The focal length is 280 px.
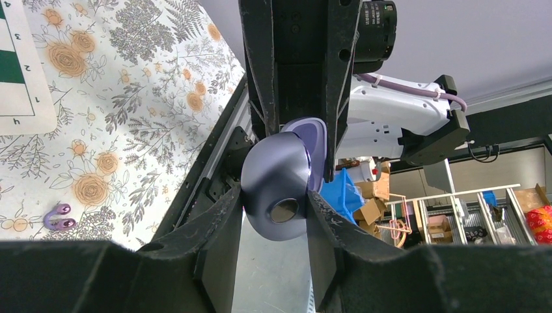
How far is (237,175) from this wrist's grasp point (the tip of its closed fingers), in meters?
0.432

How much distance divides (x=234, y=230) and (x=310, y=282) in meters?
0.742

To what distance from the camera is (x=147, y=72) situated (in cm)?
46.6

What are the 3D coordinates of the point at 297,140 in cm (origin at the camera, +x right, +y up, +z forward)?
(0.9, 0.9, 12.9)

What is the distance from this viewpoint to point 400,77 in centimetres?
71.3

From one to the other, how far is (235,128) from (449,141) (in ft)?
1.364

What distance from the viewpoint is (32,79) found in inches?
12.62

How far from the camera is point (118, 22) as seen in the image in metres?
0.438

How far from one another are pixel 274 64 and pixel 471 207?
4.675 m

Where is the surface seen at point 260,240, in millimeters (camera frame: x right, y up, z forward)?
(-37, -181, 629)

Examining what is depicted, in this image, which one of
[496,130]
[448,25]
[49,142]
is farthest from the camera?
[496,130]

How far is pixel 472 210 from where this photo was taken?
3.880 m

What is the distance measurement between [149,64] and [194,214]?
26.7cm

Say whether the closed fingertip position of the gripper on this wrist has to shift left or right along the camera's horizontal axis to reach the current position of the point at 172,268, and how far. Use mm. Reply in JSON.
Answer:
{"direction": "left", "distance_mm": 16}

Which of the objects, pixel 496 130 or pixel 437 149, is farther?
pixel 496 130

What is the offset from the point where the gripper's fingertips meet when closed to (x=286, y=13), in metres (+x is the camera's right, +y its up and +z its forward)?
(0.008, 0.115, 0.034)

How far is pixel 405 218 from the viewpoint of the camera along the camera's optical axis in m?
3.967

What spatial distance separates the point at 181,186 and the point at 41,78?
237 mm

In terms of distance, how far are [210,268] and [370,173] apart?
1.038 metres

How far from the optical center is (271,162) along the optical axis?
0.125 m

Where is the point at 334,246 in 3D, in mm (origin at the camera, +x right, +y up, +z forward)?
(15, -23, 74)

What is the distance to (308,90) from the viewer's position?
21.1 cm

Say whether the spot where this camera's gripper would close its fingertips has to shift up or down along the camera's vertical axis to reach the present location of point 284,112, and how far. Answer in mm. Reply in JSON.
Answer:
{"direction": "up", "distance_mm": 56}

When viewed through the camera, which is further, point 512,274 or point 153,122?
point 153,122

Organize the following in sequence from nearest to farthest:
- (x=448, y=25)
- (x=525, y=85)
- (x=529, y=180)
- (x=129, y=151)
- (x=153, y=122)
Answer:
(x=129, y=151) → (x=153, y=122) → (x=448, y=25) → (x=525, y=85) → (x=529, y=180)

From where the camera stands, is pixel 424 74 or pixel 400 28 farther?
pixel 424 74

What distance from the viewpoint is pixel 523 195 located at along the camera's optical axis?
11.724 ft
